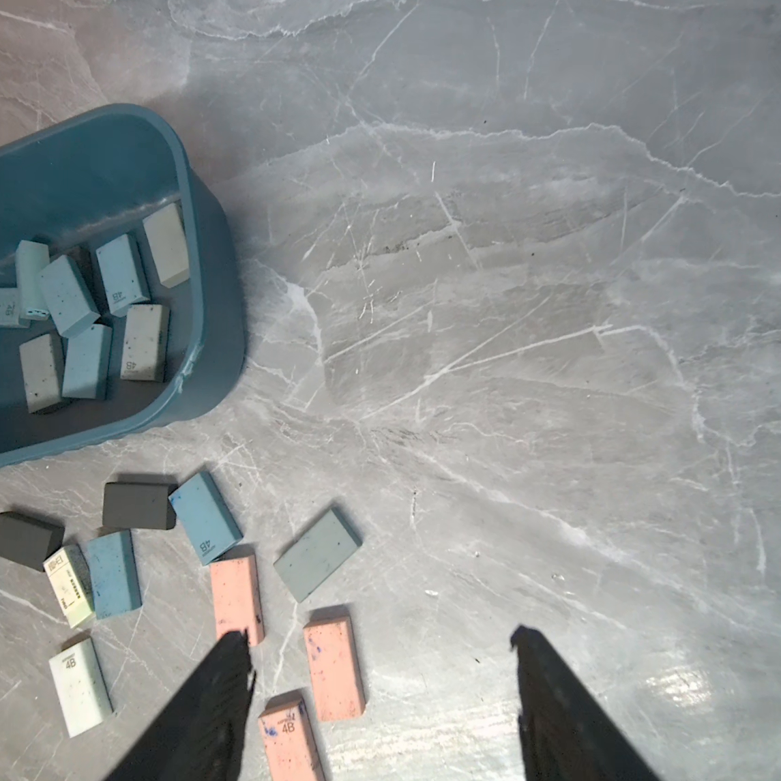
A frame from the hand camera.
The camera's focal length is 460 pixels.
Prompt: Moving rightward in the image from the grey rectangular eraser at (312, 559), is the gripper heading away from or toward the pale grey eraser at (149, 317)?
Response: Away from

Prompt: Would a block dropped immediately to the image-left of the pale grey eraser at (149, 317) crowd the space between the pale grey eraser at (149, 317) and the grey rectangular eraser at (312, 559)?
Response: No

